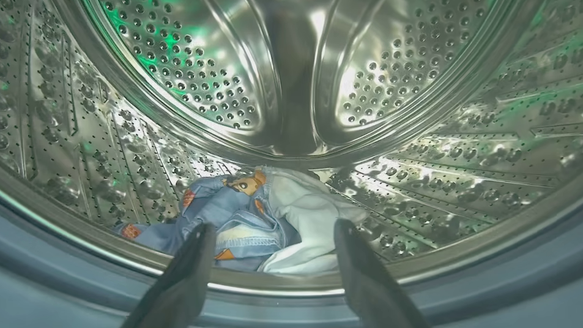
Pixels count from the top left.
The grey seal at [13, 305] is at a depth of 122 millimetres.
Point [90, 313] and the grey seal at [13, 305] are 33 millimetres apart.
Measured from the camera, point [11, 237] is 139 millimetres away.
